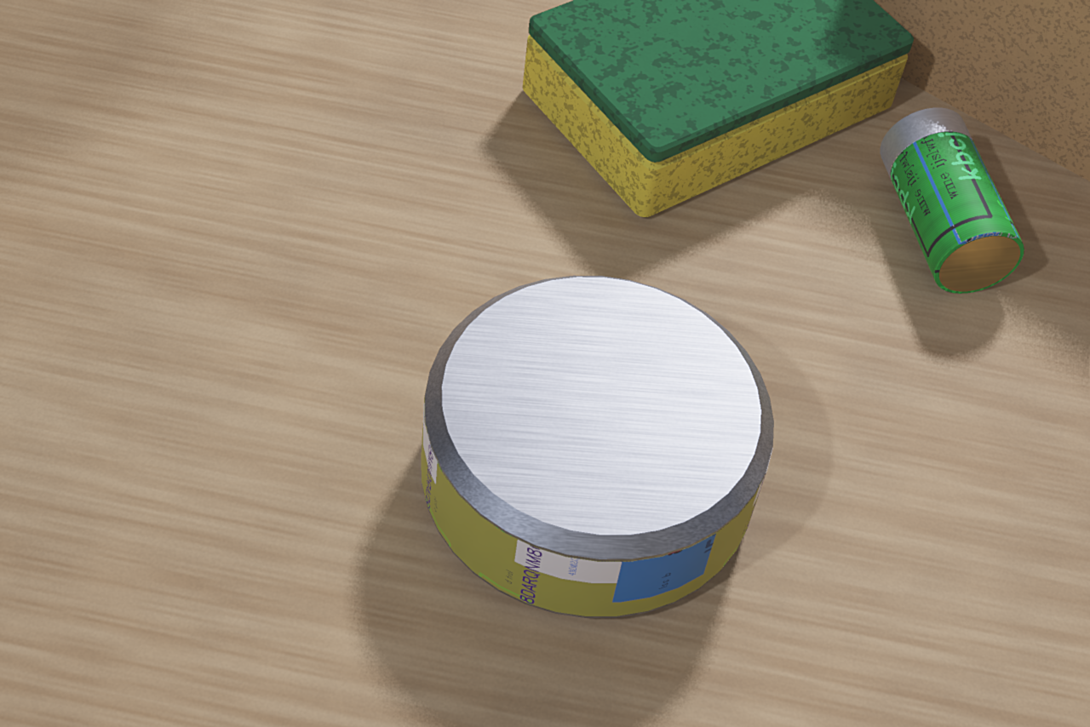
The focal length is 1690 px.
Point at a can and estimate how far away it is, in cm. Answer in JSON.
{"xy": [593, 445], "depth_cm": 39.7}
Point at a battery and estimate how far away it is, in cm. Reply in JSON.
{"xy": [950, 201], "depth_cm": 47.3}
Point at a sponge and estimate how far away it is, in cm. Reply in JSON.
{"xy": [707, 84], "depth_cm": 48.5}
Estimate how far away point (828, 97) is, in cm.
50.1
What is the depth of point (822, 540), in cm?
42.8
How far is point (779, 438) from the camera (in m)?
0.447
